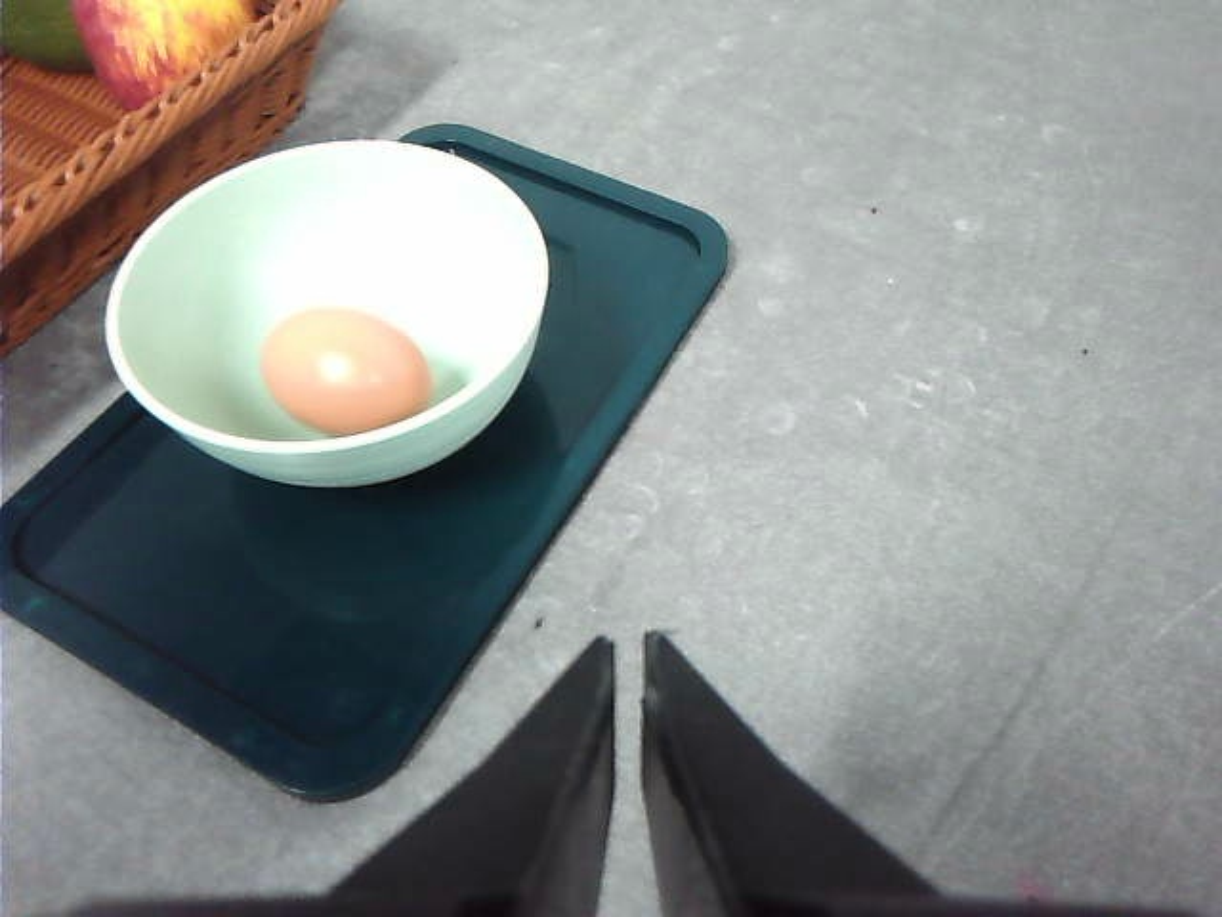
the green bowl, width
Reply in plain English. Approximately 4.9 inches.
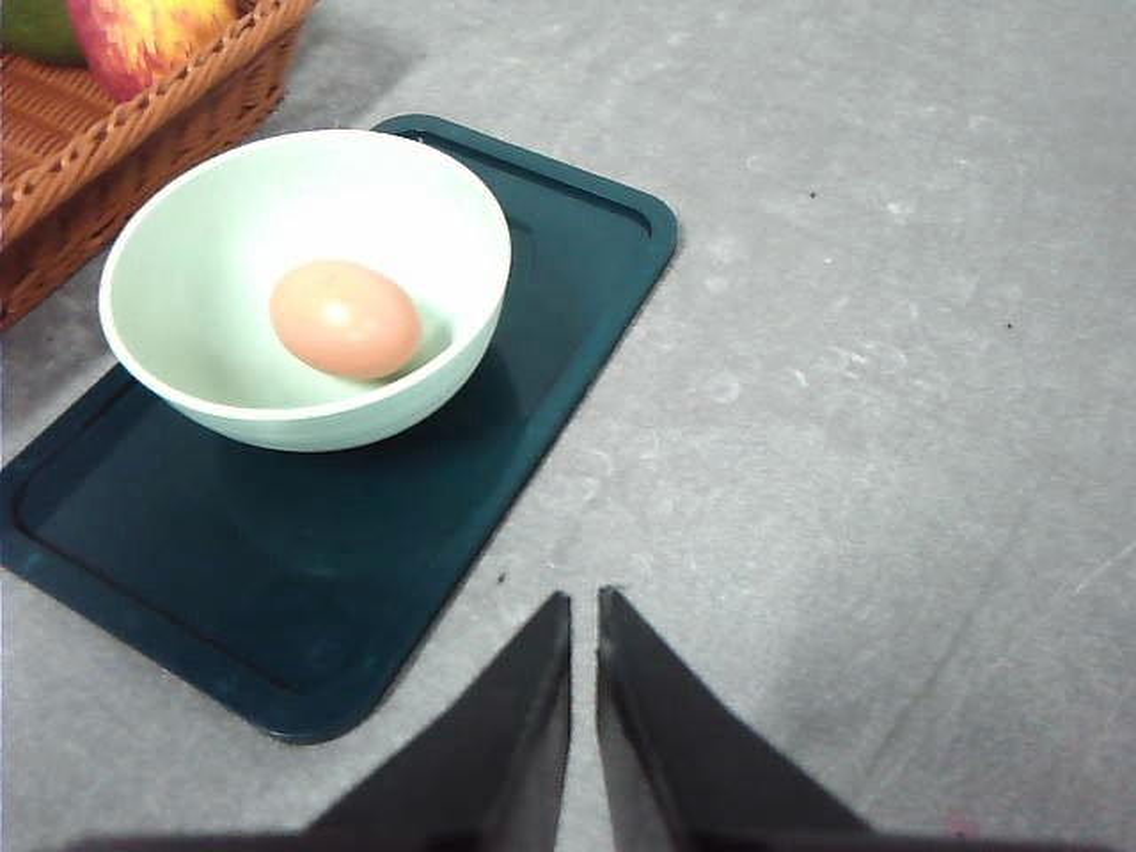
the egg, width
Reply in plain English. Approximately 2.1 inches.
